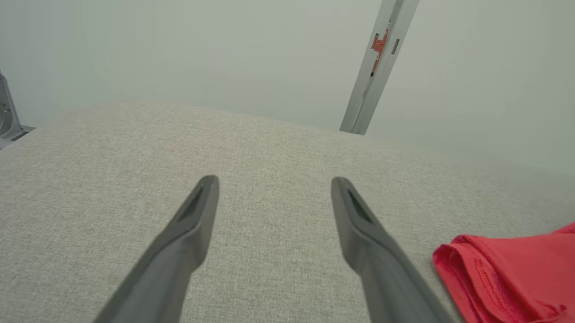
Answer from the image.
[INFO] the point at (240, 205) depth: 26.7 cm
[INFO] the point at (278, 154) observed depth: 36.1 cm
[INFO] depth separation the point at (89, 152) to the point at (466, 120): 49.9 cm
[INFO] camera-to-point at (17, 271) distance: 17.3 cm
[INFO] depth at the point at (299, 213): 27.4 cm
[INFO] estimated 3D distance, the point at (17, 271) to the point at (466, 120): 94.0 cm
